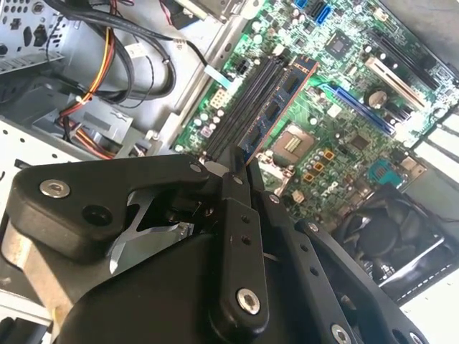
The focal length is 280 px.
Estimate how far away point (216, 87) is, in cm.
30.7
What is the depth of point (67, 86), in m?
0.265
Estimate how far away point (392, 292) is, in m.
0.262
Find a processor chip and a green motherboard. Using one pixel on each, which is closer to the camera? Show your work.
Processor chip: at (340, 43), depth ≈ 28.8 cm
Green motherboard: at (325, 155), depth ≈ 34.3 cm
Comparison: 28.8 < 34.3
Closer: processor chip
